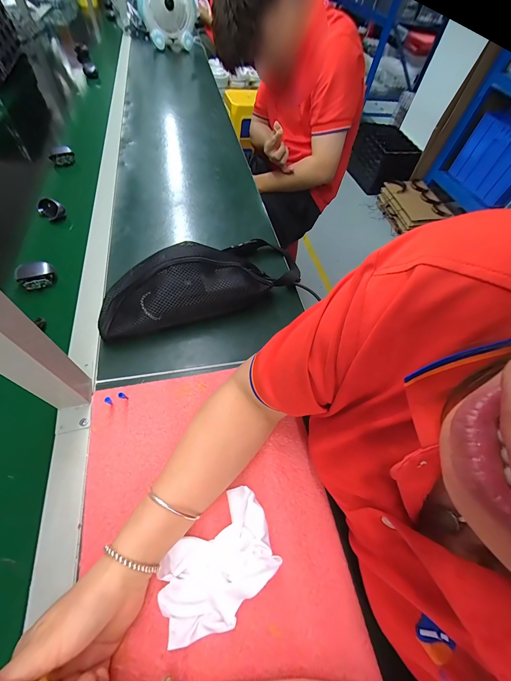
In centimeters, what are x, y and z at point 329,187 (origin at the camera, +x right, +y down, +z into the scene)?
(26.1, -53.8, 93.7)

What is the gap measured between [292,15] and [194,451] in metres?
0.89

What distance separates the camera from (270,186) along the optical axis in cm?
90.1

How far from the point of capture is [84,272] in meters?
0.49

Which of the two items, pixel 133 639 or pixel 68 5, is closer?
pixel 133 639

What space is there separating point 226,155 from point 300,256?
92.0 cm

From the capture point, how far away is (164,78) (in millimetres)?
1100

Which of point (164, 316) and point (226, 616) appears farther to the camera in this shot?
point (164, 316)

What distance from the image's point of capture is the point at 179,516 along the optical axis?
252 millimetres

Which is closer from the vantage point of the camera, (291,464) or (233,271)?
(291,464)

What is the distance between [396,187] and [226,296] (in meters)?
2.21

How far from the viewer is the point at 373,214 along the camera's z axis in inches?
80.98

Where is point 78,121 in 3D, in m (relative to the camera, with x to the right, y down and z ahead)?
(-0.917, -1.131, 1.380)

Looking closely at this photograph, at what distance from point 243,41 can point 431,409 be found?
2.826 ft

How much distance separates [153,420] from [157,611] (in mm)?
188

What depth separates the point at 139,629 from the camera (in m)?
0.25

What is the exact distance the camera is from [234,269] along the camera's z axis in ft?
1.45

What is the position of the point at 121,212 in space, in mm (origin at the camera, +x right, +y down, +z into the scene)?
(-288, -274, 573)

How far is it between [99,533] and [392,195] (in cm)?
243.4

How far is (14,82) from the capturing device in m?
0.95

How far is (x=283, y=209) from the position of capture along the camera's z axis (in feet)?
2.94

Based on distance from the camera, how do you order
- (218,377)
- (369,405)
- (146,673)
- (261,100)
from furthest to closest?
1. (261,100)
2. (218,377)
3. (146,673)
4. (369,405)

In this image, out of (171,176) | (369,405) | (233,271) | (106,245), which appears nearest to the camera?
(369,405)
